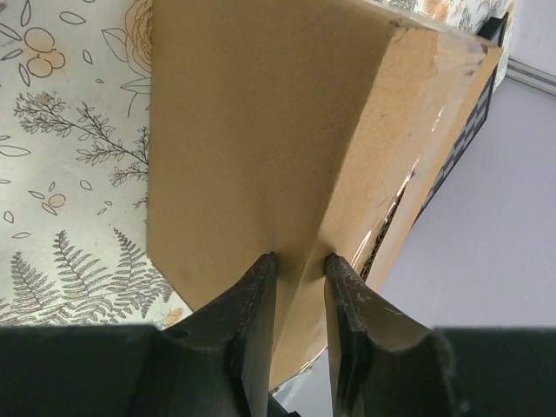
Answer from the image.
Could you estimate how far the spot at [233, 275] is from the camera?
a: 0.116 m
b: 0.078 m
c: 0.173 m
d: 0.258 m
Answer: c
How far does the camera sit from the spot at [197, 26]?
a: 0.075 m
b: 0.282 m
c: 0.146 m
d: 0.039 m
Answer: c
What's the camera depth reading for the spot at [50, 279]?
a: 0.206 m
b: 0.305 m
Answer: a
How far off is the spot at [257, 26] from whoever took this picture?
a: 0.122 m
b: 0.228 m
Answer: a
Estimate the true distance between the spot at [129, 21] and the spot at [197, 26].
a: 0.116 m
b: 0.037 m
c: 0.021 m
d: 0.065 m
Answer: b
